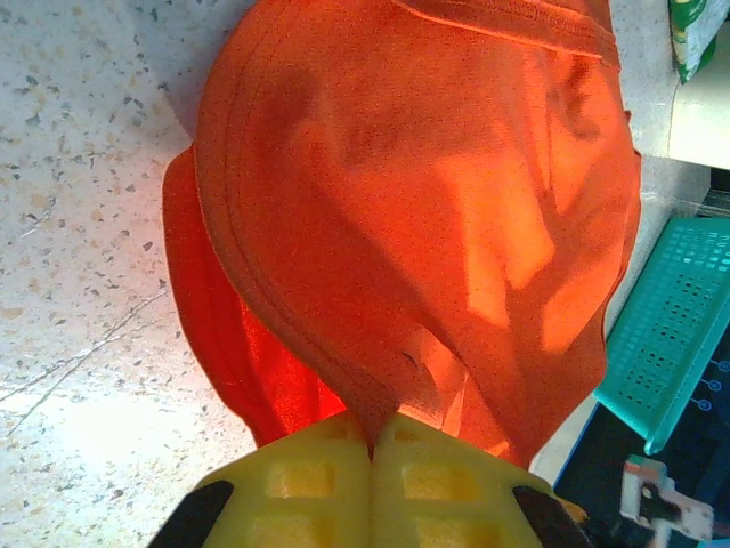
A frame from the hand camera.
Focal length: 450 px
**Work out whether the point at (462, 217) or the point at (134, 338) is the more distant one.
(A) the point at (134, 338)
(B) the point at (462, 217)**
(B)

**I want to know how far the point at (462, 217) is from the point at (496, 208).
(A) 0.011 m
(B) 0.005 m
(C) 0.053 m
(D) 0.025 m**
(D)

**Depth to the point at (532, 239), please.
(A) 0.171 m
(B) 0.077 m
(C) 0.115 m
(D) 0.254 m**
(D)

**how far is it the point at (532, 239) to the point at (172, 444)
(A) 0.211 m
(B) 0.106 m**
(A)

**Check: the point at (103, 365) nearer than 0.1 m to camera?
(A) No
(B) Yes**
(A)

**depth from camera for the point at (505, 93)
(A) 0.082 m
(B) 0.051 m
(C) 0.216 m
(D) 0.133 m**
(C)

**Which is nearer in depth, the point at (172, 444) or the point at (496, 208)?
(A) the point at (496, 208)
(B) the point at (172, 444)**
(B)

